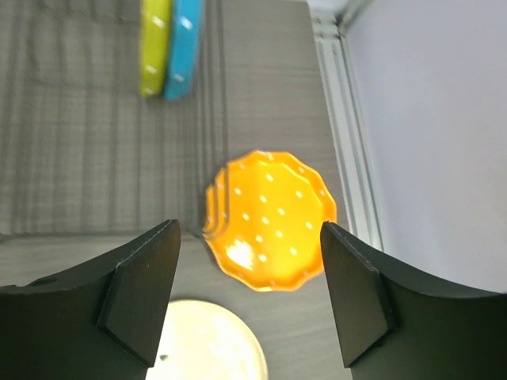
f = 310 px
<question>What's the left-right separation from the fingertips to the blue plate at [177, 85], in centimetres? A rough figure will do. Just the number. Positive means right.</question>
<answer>-8</answer>
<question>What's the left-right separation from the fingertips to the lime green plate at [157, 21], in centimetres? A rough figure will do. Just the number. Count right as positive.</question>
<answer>-9</answer>
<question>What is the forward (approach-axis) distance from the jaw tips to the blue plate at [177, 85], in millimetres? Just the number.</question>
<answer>225</answer>
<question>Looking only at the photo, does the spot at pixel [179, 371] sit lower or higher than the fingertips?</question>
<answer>lower</answer>
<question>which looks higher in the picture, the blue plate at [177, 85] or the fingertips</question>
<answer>the blue plate at [177, 85]</answer>
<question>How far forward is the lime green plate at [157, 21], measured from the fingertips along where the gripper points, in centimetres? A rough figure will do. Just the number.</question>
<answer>22</answer>
